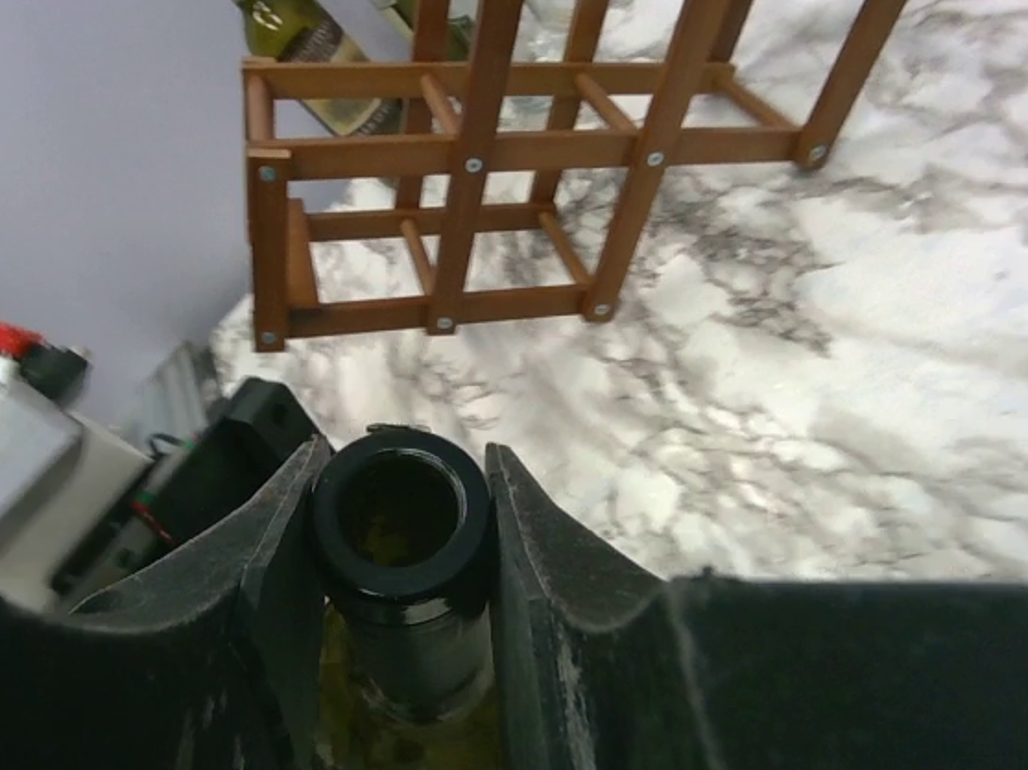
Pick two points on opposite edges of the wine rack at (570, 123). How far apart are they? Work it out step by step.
Physical span ≈ 33.4 cm
Edges: (246, 139), (849, 110)
Span in the image = √((849 − 246)² + (139 − 110)²) = 604 px
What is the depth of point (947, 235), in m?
0.364
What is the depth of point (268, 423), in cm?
24.8
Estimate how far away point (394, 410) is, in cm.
56.7
